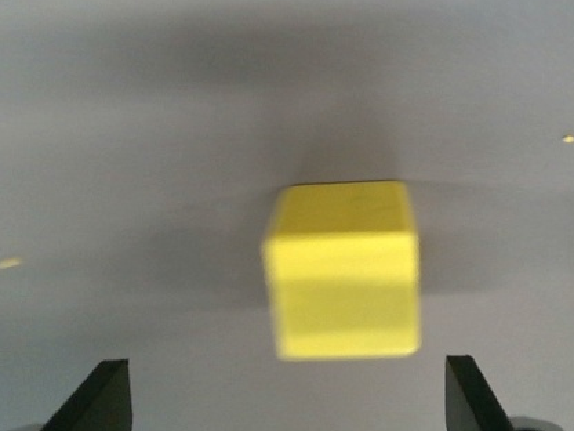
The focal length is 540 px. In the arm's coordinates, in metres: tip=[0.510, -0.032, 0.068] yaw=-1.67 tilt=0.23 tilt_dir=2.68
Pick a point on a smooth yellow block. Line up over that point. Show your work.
Smooth yellow block: at (340, 249)
Spot straight below the gripper: (299, 311)
Gap right in the picture ≈ 0.015 m
Gap up in the picture ≈ 0.026 m
Picture right, in the arm's axes = (cos(yaw), sin(yaw)) = (cos(-1.67), sin(-1.67)) = (-0.099, -0.995)
Picture up, in the arm's axes = (-sin(yaw), cos(yaw)) = (0.995, -0.099)
Move = gap right × picture right + gap up × picture up = 0.015 × (-0.099, -0.995) + 0.026 × (0.995, -0.099) = (0.024, -0.017) m
New position = tip + move = (0.510, -0.032) + (0.024, -0.017) = (0.534, -0.049) m
Length of the move = √(0.024² + (-0.017)²) = 0.029 m
Lined up already (within 0.02 m)? 0.029 ≥ 0.02, so no
